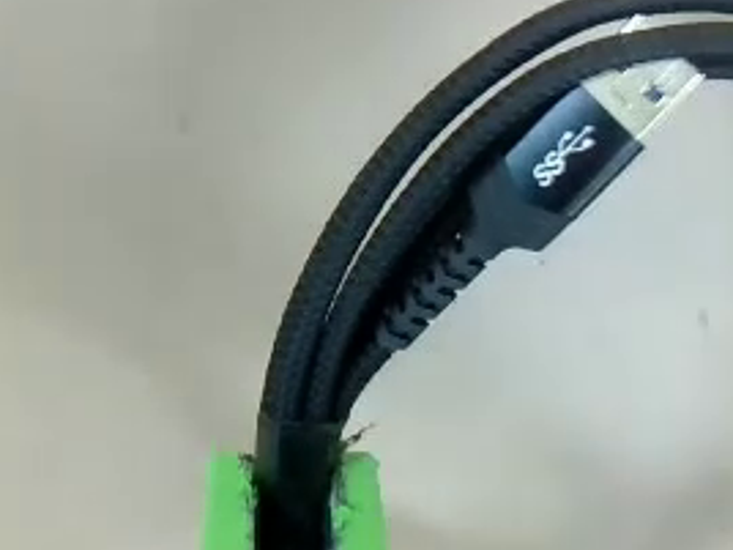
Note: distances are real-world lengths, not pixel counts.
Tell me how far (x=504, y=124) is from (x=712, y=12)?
0.121ft

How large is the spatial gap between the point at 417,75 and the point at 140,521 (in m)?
0.12

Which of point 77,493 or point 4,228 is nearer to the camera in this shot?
point 4,228

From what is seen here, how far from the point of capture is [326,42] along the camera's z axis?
0.20 meters

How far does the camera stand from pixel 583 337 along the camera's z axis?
0.735 feet

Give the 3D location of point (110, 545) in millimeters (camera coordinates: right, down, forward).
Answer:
(-62, 67, 232)

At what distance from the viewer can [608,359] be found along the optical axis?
0.744 feet

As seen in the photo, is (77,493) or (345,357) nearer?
(345,357)

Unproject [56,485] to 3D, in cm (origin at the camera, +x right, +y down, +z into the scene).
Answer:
(-7.3, 5.1, 22.4)

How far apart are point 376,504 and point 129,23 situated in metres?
0.11

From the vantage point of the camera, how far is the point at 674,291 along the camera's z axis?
0.730 feet

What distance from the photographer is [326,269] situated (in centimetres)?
13.5

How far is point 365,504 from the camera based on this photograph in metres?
0.13

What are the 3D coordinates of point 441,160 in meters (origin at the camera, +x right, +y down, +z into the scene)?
(0.010, -0.015, 0.129)

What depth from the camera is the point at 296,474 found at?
0.458 ft

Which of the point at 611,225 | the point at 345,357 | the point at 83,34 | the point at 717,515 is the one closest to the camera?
the point at 345,357

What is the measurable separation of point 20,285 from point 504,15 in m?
0.12

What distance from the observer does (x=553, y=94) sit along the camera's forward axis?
0.12 m

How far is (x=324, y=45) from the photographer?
0.20 metres

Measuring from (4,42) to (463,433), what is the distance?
0.441 feet

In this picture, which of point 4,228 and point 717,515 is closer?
point 4,228

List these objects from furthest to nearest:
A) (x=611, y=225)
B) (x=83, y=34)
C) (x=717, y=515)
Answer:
(x=717, y=515) → (x=611, y=225) → (x=83, y=34)

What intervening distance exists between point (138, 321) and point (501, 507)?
9.9 centimetres
